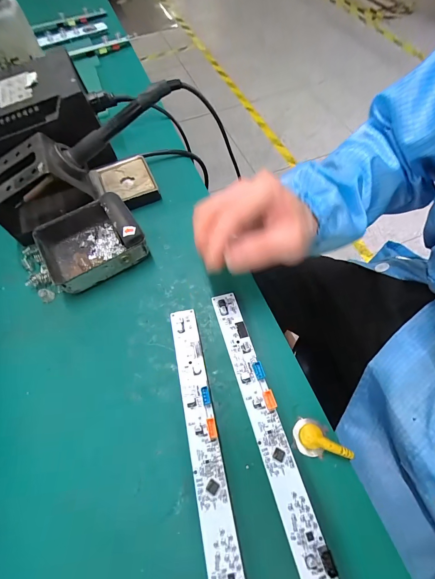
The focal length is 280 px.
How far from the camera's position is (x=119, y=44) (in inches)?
19.99

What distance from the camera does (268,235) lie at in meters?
0.21

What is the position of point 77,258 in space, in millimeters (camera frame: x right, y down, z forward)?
(-147, -33, 296)

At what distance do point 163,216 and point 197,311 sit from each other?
4.97 inches

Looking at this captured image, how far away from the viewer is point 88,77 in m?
0.50

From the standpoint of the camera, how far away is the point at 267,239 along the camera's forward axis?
21.3 centimetres

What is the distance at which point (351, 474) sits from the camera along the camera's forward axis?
20.1 cm

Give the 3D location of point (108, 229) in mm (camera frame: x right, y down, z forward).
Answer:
(-121, -67, 314)

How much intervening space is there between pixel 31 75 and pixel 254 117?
5.057 feet

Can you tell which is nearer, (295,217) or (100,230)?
(295,217)

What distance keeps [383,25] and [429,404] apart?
2.69 meters

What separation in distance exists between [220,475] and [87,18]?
31.90 inches

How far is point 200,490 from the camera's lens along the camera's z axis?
19.1 centimetres

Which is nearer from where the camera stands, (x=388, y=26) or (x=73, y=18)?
(x=73, y=18)

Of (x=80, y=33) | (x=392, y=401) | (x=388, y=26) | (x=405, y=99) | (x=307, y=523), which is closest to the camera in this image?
(x=307, y=523)

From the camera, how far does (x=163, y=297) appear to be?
0.27 m

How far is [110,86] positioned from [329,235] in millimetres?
517

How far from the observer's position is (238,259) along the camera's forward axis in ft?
0.68

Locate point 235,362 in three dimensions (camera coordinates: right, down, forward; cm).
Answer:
(1.4, 5.9, 23.1)

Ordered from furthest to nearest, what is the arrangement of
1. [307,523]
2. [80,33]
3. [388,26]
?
[388,26] → [80,33] → [307,523]

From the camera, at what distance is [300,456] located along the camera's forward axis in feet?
0.68

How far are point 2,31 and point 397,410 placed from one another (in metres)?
0.66

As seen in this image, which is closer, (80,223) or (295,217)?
(295,217)
